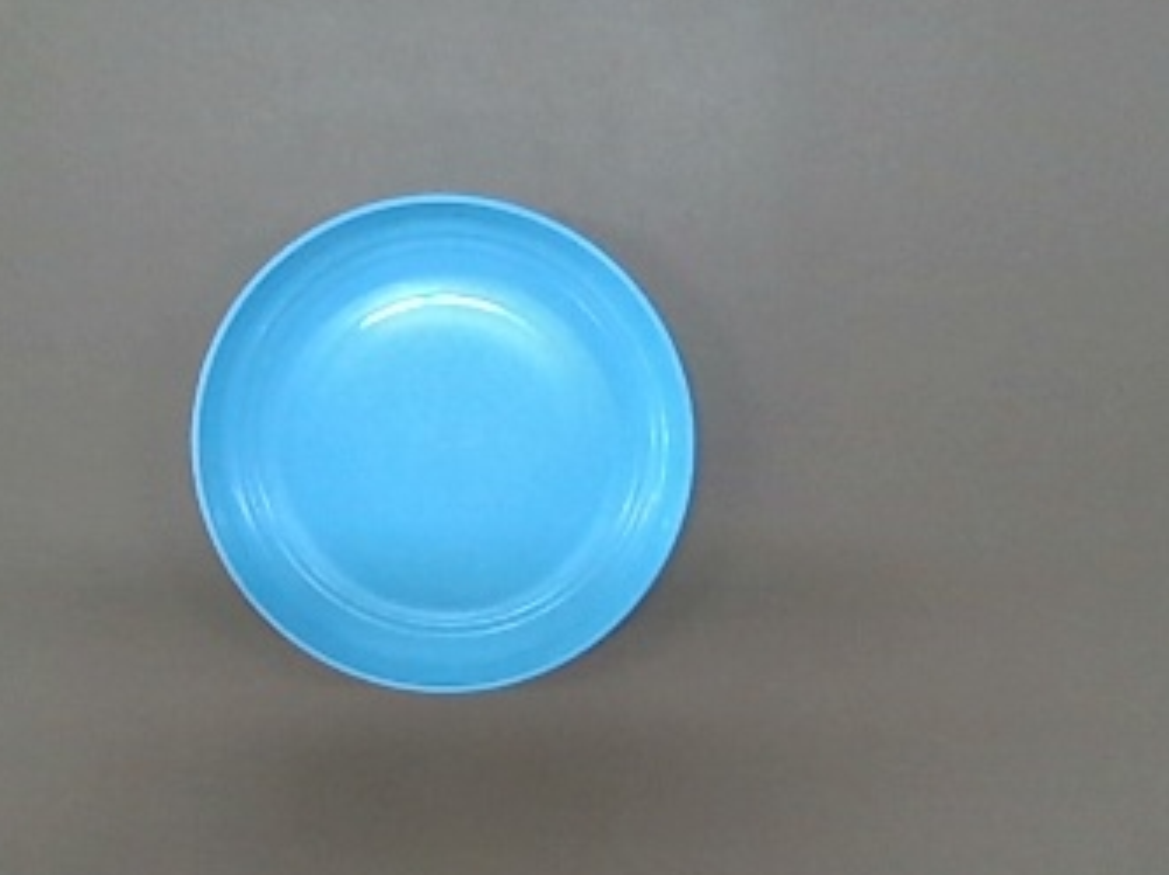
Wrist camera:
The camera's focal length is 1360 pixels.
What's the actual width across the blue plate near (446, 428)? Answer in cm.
Approx. 19.5 centimeters.
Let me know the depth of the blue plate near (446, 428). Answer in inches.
Approx. 21.6 inches.
